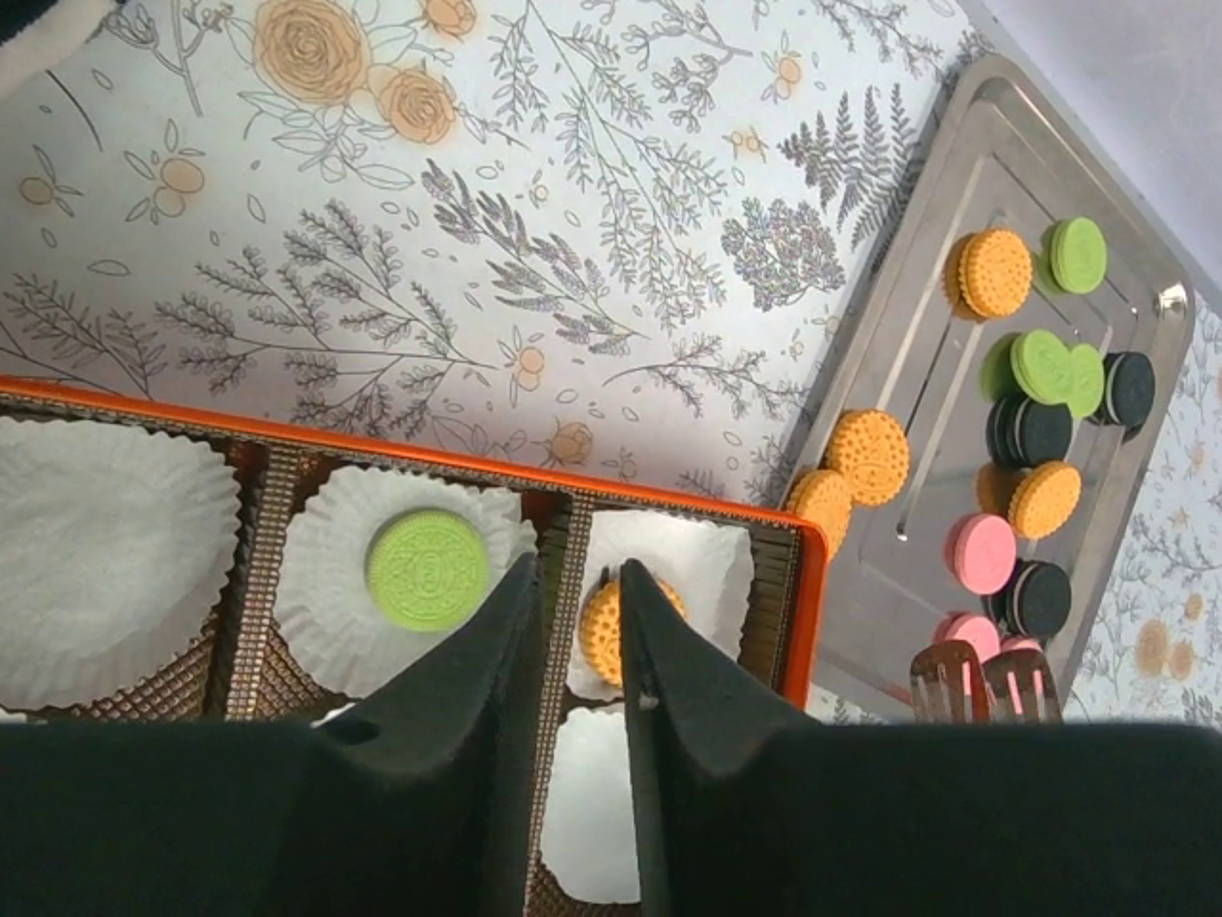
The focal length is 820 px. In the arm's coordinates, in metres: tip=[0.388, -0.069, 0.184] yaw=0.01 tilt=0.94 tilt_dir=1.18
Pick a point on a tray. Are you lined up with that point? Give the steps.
Tray: pixel (1011, 170)
Spot straight below the gripper: (375, 506)
Gap right in the image ≈ 0.360 m
Gap up in the image ≈ 0.177 m
Image right, in the arm's axes = (cos(yaw), sin(yaw)) = (cos(0.01), sin(0.01)) = (1.000, 0.010)
Image up, in the arm's axes = (-sin(yaw), cos(yaw)) = (-0.010, 1.000)
Move = gap right × image right + gap up × image up = 0.360 × (1.000, 0.010) + 0.177 × (-0.010, 1.000) = (0.358, 0.181) m
New position = tip + move = (0.388, -0.069) + (0.358, 0.181) = (0.746, 0.112) m
Distance to move = √(0.358² + 0.181²) = 0.401 m
Lined up (within 0.02 m)? 0.401 ≥ 0.02, so no
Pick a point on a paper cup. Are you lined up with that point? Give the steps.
Paper cup: pixel (60, 543)
Spot straight below the gripper: (375, 506)
Gap right in the image ≈ -0.097 m
Gap up in the image ≈ -0.009 m
Image right, in the arm's axes = (cos(yaw), sin(yaw)) = (cos(0.01), sin(0.01)) = (1.000, 0.010)
Image up, in the arm's axes = (-sin(yaw), cos(yaw)) = (-0.010, 1.000)
Move = gap right × image right + gap up × image up = -0.097 × (1.000, 0.010) + (-0.009) × (-0.010, 1.000) = (-0.097, -0.010) m
New position = tip + move = (0.388, -0.069) + (-0.097, -0.010) = (0.291, -0.079) m
Distance to move = √((-0.097)² + (-0.010)²) = 0.098 m
Lined up (within 0.02 m)? 0.098 ≥ 0.02, so no
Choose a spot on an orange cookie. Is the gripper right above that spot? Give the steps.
Orange cookie: pixel (1049, 491)
Spot straight below the gripper: (375, 506)
Gap right in the image ≈ 0.374 m
Gap up in the image ≈ -0.004 m
Image right, in the arm's axes = (cos(yaw), sin(yaw)) = (cos(0.01), sin(0.01)) = (1.000, 0.010)
Image up, in the arm's axes = (-sin(yaw), cos(yaw)) = (-0.010, 1.000)
Move = gap right × image right + gap up × image up = 0.374 × (1.000, 0.010) + (-0.004) × (-0.010, 1.000) = (0.374, 0.000) m
New position = tip + move = (0.388, -0.069) + (0.374, 0.000) = (0.762, -0.069) m
Distance to move = √(0.374² + 0.000²) = 0.374 m
Lined up (within 0.02 m)? 0.374 ≥ 0.02, so no
